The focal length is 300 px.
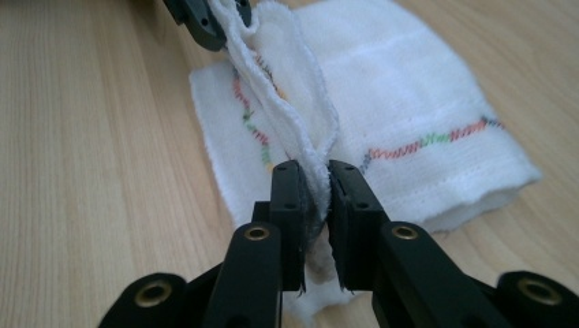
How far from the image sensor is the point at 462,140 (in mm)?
134

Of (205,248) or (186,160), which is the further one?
(186,160)

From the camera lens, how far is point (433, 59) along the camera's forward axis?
5.98 inches

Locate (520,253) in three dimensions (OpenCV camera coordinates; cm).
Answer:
(10.6, 4.1, 13.5)

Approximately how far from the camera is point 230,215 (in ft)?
0.465

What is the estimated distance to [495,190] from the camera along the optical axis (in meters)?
0.128

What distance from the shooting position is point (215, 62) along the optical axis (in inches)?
7.68

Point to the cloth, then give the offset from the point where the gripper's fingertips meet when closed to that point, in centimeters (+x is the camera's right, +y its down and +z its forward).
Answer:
(410, 103), offset (4.8, -3.5, 2.7)

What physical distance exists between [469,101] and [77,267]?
0.197 metres

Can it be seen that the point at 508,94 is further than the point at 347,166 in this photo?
Yes

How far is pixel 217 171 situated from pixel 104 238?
0.198 feet

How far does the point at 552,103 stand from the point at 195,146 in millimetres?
213

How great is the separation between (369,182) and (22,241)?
0.161 meters

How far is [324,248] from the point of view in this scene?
0.300ft

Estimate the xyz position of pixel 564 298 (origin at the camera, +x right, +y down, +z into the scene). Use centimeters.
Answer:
(4.7, 2.3, 5.0)

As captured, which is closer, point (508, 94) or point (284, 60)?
point (284, 60)

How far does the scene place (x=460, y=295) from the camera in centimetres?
4.9

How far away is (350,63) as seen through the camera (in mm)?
152
